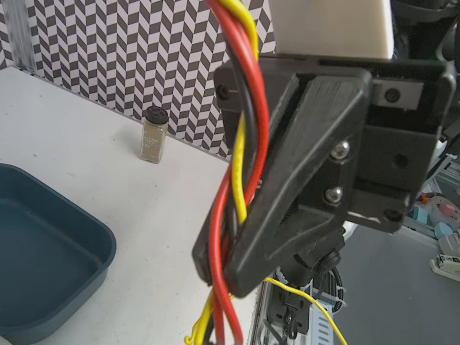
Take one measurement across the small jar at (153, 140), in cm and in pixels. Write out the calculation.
Real size ≈ 11.5 cm
Edge pixels: (151, 161), (157, 106)
Apparent size = √((157 - 151)² + (161 - 106)²) = 55 px
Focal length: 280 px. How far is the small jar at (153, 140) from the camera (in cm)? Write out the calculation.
Distance from the camera = focal length × real size / apparent size = 280 × 11.5 / 55 = 58.5 cm
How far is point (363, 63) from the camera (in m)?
0.113
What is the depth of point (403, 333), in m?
0.523
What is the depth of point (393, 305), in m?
0.564
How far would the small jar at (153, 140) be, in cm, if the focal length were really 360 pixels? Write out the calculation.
Distance from the camera = focal length × real size / apparent size = 360 × 11.5 / 55 = 75.3 cm
